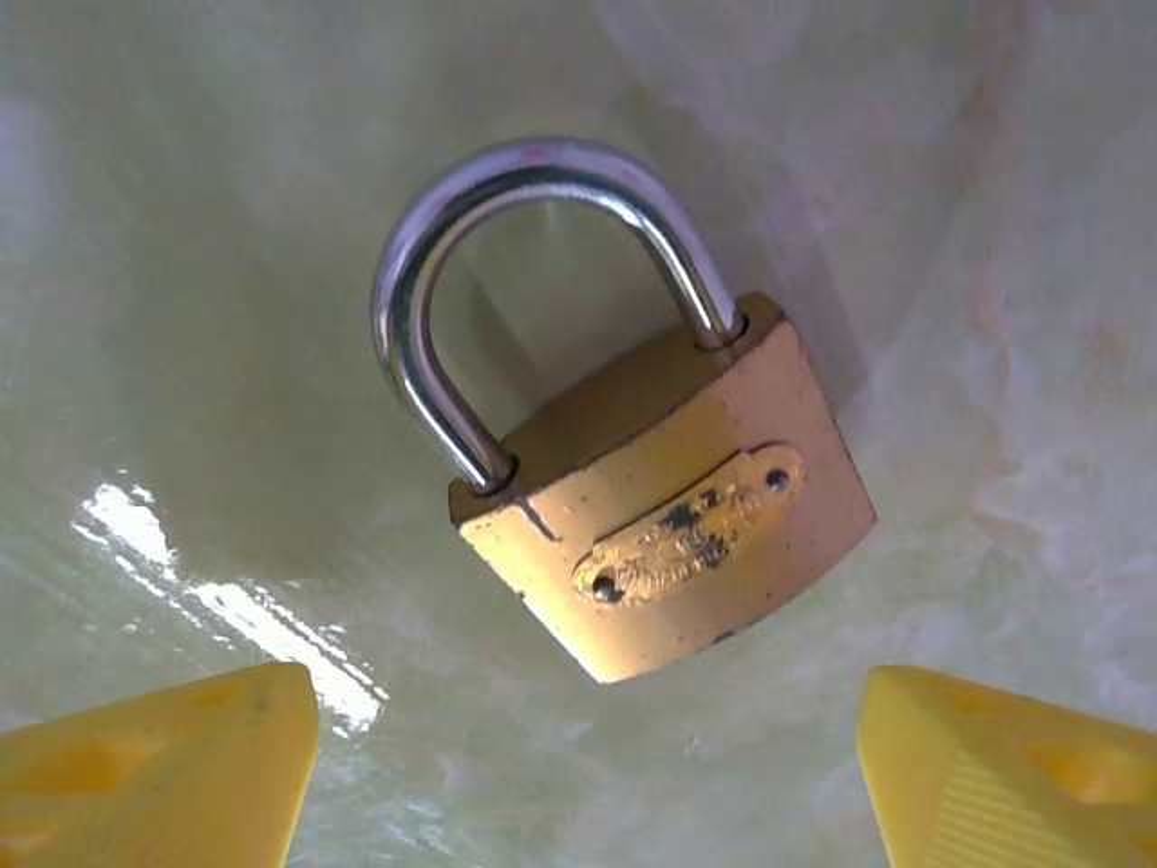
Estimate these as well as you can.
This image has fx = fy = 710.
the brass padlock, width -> 43 mm.
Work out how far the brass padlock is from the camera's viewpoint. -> 86 mm.
